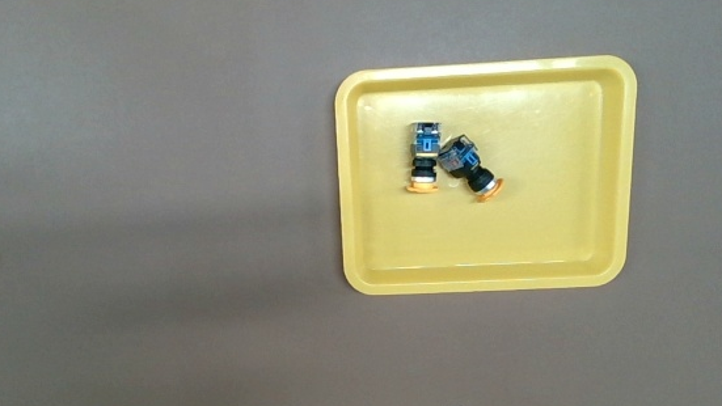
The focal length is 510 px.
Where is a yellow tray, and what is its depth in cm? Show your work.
Pixel: (548, 123)
Edges: (340, 182), (631, 169)
Span in pixels = sqrt((631 - 340)^2 + (182 - 169)^2) = 291 px
Real span ≈ 33.3 cm
Distance from the camera = focal length * real span / span in pixels = 510 * 33.3 / 291 = 58.4 cm
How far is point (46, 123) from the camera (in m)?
0.626
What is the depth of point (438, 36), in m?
0.578
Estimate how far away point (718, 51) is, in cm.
56.3
